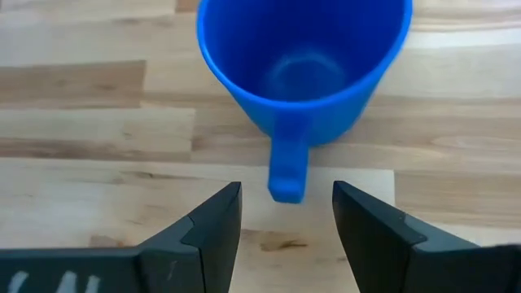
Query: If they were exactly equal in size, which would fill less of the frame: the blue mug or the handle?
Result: the blue mug
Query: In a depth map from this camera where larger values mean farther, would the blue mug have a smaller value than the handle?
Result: no
